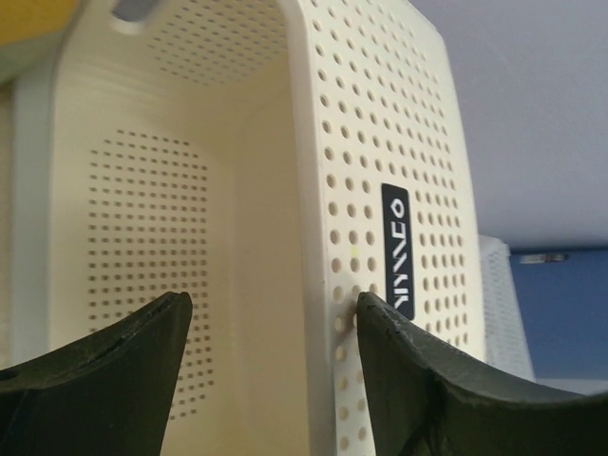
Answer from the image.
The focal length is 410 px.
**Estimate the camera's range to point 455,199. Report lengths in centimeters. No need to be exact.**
22

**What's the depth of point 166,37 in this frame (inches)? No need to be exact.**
10

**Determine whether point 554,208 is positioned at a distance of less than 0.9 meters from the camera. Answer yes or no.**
Yes.

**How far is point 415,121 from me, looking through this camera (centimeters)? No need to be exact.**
20

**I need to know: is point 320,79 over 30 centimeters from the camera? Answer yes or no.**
No.

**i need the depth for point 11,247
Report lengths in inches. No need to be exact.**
12

